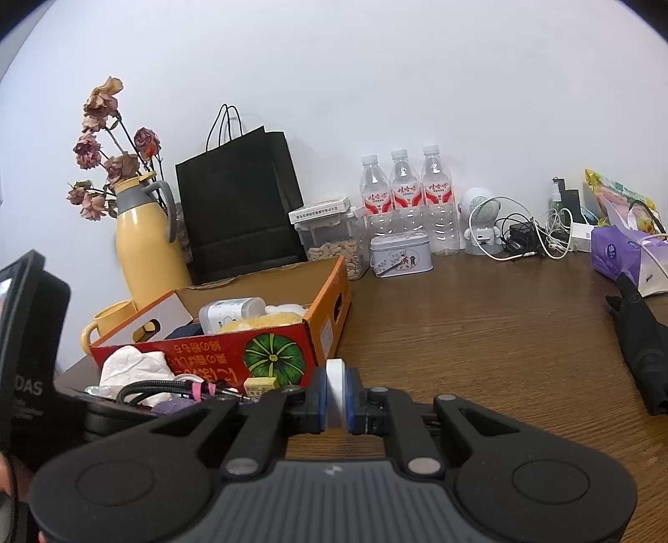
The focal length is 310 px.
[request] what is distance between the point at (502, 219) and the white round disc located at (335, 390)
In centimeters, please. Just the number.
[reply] 59.5
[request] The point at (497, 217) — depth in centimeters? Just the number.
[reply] 55.5
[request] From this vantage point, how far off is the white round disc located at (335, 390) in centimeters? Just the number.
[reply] 11.2
